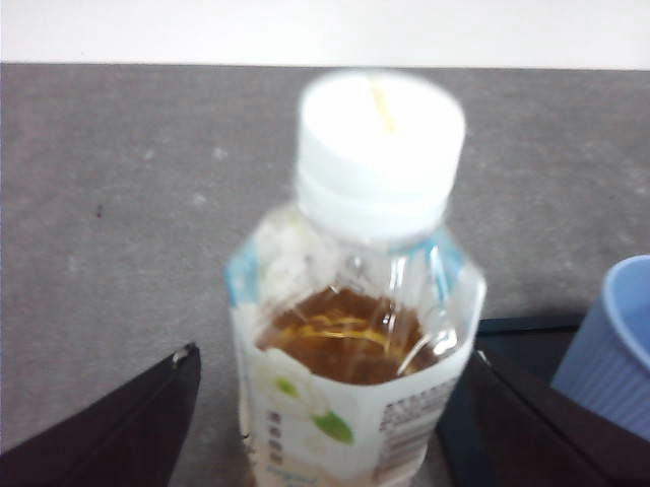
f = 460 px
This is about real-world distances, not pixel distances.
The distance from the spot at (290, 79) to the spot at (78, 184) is 297mm.
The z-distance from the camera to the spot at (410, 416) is 125mm.
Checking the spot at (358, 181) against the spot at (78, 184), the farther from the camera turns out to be the spot at (78, 184).
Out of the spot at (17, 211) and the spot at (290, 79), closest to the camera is the spot at (17, 211).
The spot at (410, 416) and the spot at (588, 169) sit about 446mm from each other.
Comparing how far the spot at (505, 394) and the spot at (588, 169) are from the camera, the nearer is the spot at (505, 394).
